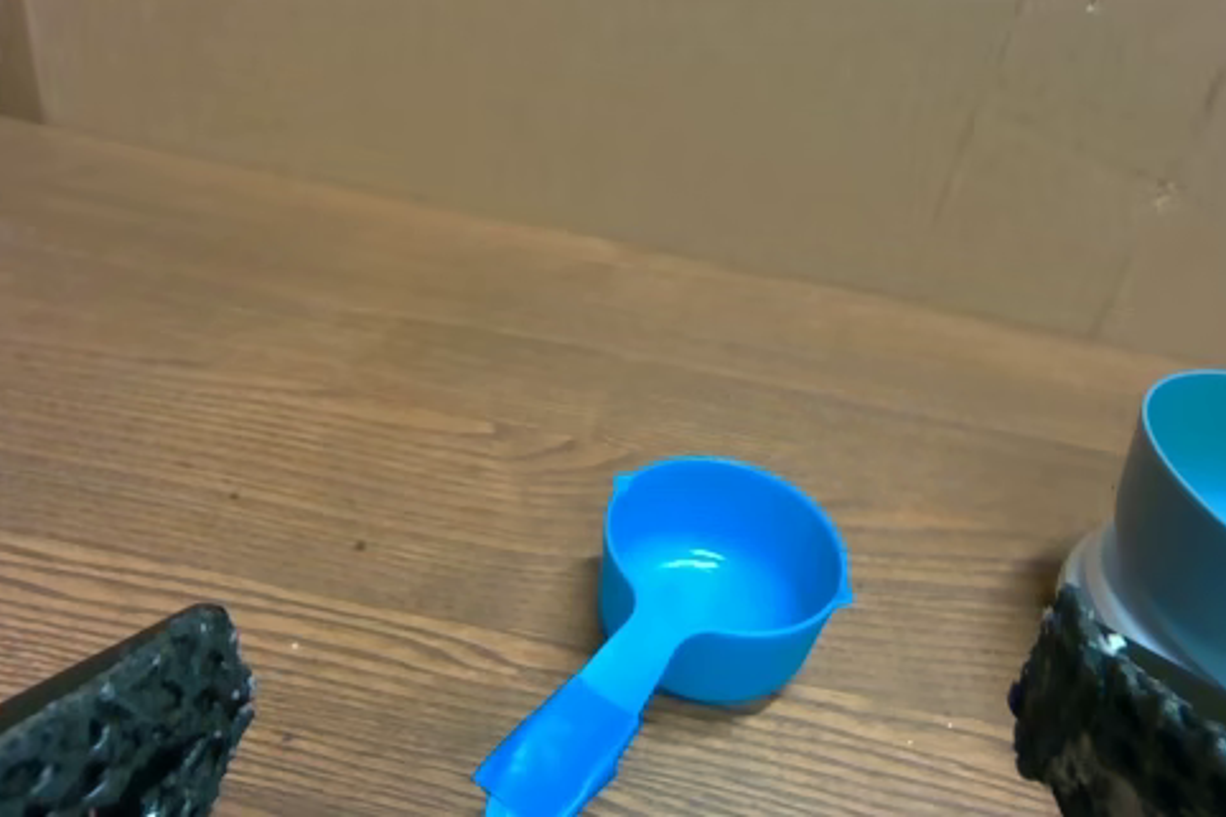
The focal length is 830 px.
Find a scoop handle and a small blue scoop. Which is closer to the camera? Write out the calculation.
Scoop handle: at (543, 775), depth ≈ 20.4 cm
Small blue scoop: at (726, 589), depth ≈ 32.3 cm
Comparison: 20.4 < 32.3
Closer: scoop handle
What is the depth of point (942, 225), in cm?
59.9
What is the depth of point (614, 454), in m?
0.397
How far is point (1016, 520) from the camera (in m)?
0.409
